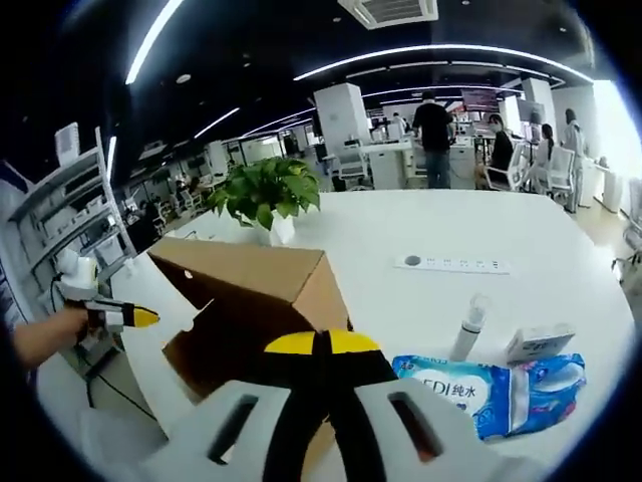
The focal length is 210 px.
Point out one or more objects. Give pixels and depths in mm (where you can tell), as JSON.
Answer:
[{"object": "blue wipes pack", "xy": [497, 386]}, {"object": "small white carton", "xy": [542, 344]}, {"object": "small bottle", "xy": [466, 330], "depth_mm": 194}, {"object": "potted plant", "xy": [264, 196], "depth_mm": 604}, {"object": "box", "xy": [251, 300]}, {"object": "power strip", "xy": [456, 264], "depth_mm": 413}]

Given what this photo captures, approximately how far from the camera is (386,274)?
45.6 centimetres

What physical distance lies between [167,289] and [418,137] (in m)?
2.925

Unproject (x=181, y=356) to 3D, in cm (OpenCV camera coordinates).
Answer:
(-25.0, 21.4, 26.9)

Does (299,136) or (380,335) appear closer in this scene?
(380,335)

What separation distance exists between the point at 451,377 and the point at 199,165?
24.002 feet

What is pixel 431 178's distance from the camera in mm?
2432

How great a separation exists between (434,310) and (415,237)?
276mm

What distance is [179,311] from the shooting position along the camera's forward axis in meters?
0.476

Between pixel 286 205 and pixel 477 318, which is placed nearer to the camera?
pixel 477 318

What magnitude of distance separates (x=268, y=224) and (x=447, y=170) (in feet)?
8.494

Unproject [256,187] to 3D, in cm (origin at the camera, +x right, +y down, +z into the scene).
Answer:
(-18.8, -14.3, 57.5)

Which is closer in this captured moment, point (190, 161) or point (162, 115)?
point (162, 115)

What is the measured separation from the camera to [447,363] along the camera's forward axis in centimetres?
20.1

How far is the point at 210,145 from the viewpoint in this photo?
5.532 metres

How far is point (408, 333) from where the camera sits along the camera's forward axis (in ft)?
0.995

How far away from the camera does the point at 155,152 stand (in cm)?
445.5

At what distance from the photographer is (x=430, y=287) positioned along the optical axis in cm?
38.1
